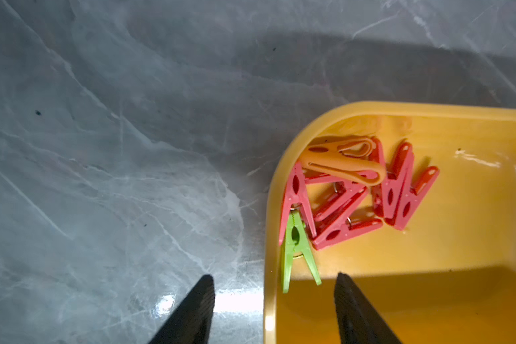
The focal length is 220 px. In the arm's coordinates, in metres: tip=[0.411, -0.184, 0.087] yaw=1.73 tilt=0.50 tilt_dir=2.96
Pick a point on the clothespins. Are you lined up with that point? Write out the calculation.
Clothespins: pixel (332, 231)
Where the gripper would land: (279, 284)
Gap right in the image ≈ 0.052 m
Gap up in the image ≈ 0.000 m
Image right, in the arm's axes = (cos(yaw), sin(yaw)) = (cos(1.73), sin(1.73)) = (-0.159, 0.987)
Image up, in the arm's axes = (-sin(yaw), cos(yaw)) = (-0.987, -0.159)
Move = gap right × image right + gap up × image up = 0.052 × (-0.159, 0.987) + 0.000 × (-0.987, -0.159) = (-0.008, 0.051) m
Target = tip + move = (0.411, -0.184) + (-0.008, 0.051) = (0.403, -0.133) m
Length of the move = √((-0.008)² + 0.051²) = 0.052 m
Lined up (within 0.02 m)? 0.052 ≥ 0.02, so no
